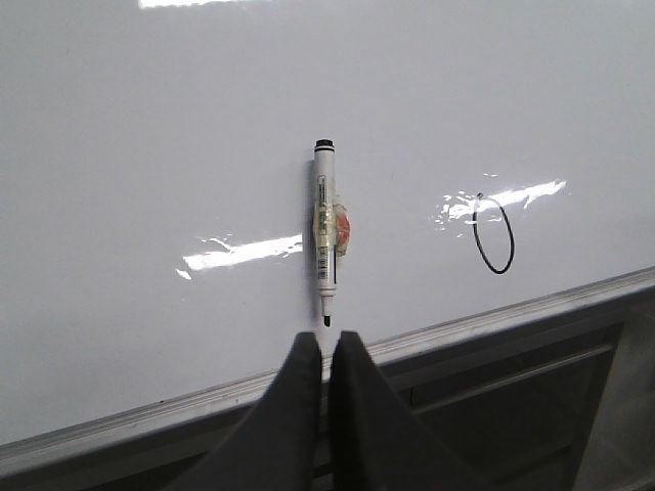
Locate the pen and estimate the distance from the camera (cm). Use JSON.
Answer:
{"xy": [324, 230], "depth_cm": 36.1}

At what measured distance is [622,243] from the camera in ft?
1.546

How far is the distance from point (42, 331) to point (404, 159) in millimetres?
287

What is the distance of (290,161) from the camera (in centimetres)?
38.3

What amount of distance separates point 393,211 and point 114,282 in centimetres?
21.2

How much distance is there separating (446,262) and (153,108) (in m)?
0.255

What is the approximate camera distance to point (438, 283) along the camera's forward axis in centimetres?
41.2

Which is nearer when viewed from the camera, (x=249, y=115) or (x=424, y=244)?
(x=249, y=115)

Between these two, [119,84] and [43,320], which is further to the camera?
[119,84]

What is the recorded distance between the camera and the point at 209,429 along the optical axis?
350 mm

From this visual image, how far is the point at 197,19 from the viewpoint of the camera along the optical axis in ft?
1.234

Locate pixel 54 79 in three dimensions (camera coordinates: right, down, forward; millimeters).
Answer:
(-183, -98, 341)

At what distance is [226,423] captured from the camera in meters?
0.354

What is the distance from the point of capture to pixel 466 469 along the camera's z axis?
0.067 metres

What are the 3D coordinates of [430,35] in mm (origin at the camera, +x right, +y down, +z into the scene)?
(87, -162, 432)

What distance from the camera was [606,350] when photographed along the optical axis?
566 mm

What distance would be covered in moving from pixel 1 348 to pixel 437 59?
0.383 m

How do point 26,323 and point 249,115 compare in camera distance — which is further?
point 249,115
